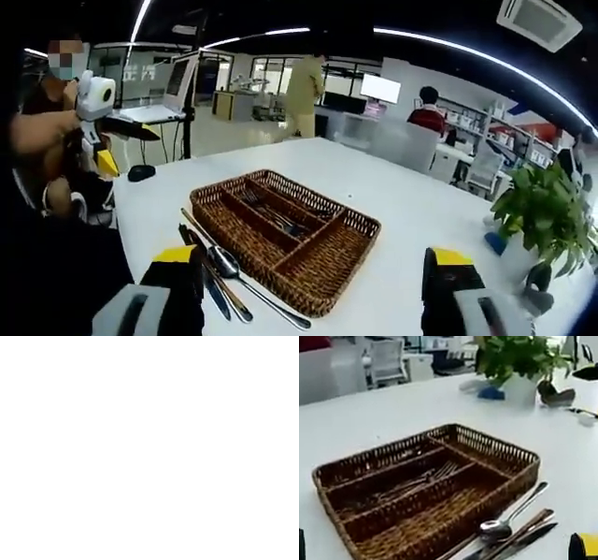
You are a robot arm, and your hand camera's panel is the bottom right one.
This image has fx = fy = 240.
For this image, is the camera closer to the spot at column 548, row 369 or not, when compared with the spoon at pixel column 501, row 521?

Nope.

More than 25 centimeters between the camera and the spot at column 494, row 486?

Yep.

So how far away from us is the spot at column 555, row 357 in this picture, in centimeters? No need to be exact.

I'd estimate 76 centimeters.

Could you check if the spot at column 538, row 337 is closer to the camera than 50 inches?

Yep.

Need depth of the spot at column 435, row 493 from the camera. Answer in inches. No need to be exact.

It's 15 inches away.

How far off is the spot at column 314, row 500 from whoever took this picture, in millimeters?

Close to 393 millimeters.

